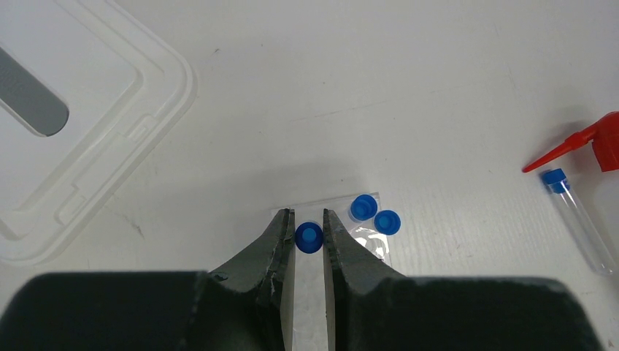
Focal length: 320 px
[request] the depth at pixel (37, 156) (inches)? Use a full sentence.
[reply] Relative to the camera, pixel (37, 156) sits at a depth of 10.1 inches.
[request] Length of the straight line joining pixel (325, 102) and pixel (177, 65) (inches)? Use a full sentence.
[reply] The distance separating pixel (325, 102) and pixel (177, 65) is roughly 5.0 inches.
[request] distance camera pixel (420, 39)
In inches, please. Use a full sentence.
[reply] Relative to the camera, pixel (420, 39) sits at a depth of 10.6 inches.
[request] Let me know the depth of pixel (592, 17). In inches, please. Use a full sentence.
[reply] The z-distance from the camera to pixel (592, 17) is 10.5 inches.
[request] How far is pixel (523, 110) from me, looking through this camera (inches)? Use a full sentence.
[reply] Relative to the camera, pixel (523, 110) sits at a depth of 10.0 inches.
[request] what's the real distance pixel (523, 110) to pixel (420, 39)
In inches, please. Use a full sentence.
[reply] As the crow flies, pixel (523, 110) to pixel (420, 39) is 4.0 inches.
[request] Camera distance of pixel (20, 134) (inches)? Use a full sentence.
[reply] The image puts pixel (20, 134) at a depth of 10.3 inches.
